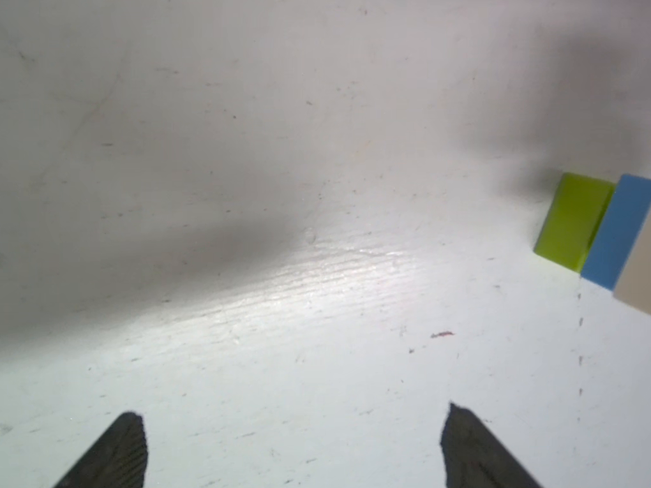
Give the along-axis distance from the fingertip plane to the blue brick at (625,215).
a. 8 cm
b. 5 cm
b.

Give the along-axis distance from the fingertip plane to the lime-green brick at (583,194).
a. 7 cm
b. 5 cm
a.

Compute the up-down displacement of the lime-green brick at (583,194) from the gripper's pointing axis in the gripper frame. No need to be exact.
2 cm up

Measure the sideways offset of the blue brick at (625,215) from the jaws.
a. 10 cm left
b. 10 cm right
b.

Should the gripper go up or down in the onboard camera view so it's aimed squarely at the blue brick at (625,215)?
a. down
b. up
b.

I'm aiming for the lime-green brick at (583,194): left or right from here?
a. right
b. left
a.

